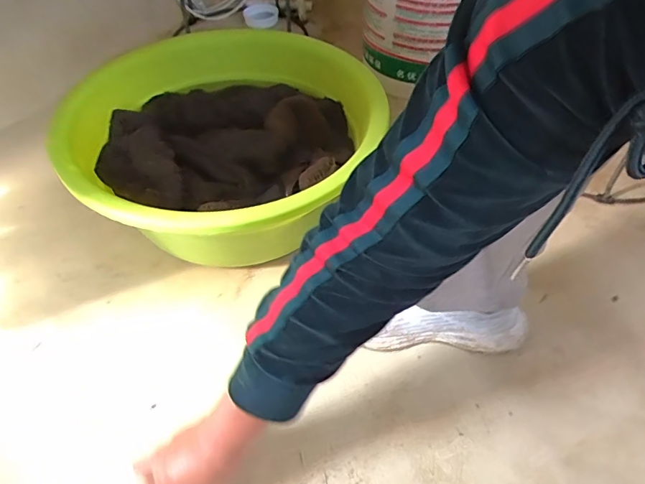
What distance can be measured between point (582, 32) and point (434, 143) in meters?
0.090

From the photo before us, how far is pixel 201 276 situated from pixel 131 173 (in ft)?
0.592

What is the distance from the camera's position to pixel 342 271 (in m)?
0.340

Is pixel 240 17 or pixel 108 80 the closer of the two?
pixel 108 80

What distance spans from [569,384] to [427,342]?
184 millimetres

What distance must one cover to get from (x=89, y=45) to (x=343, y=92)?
727mm

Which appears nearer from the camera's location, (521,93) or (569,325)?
(521,93)

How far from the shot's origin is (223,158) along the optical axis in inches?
26.77

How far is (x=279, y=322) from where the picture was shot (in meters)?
0.380

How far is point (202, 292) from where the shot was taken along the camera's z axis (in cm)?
67.4

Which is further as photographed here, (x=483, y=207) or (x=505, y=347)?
(x=505, y=347)

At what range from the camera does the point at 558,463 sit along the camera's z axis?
1.721 ft

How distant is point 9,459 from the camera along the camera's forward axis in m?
0.547

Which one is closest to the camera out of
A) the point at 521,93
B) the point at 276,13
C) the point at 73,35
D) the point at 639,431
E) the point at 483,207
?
the point at 521,93

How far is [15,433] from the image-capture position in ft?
1.867

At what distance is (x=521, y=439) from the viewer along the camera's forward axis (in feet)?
1.780

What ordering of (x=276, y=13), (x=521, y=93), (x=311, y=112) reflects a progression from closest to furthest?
(x=521, y=93) < (x=311, y=112) < (x=276, y=13)

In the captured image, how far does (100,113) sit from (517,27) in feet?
2.258

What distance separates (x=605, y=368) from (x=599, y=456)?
0.390 ft

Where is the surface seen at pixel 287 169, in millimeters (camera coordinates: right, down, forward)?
(-52, -108, 679)

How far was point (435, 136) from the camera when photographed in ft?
0.831

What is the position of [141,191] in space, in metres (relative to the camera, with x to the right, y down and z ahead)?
(-0.256, -0.072, 0.643)

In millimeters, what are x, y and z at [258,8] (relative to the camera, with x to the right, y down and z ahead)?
(-173, -635, 1241)
